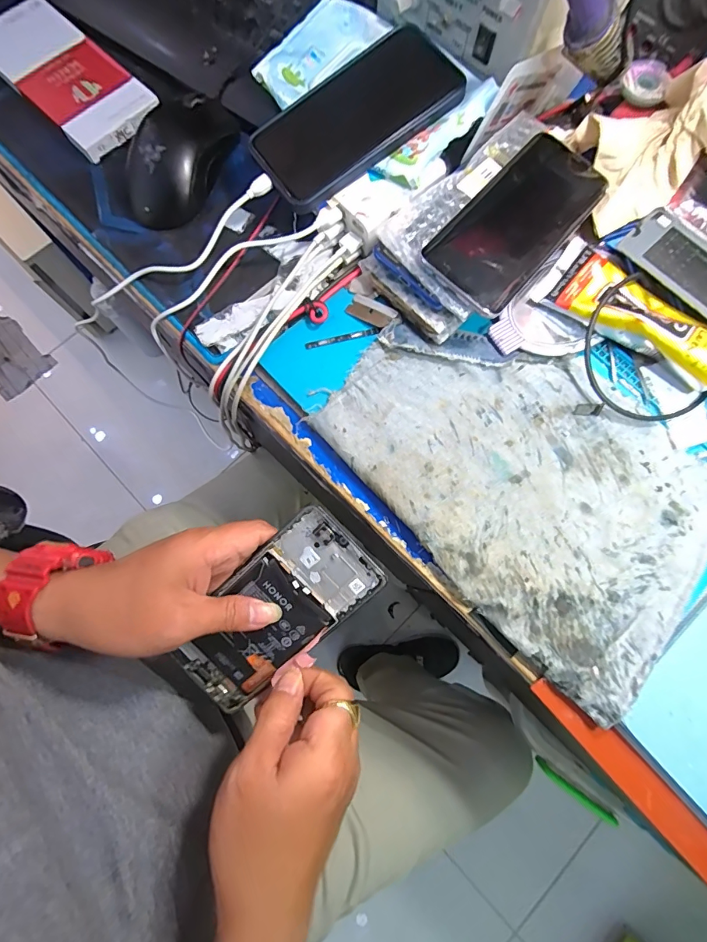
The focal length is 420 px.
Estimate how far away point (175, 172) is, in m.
0.337
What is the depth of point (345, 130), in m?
0.320
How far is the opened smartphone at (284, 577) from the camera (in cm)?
29.1
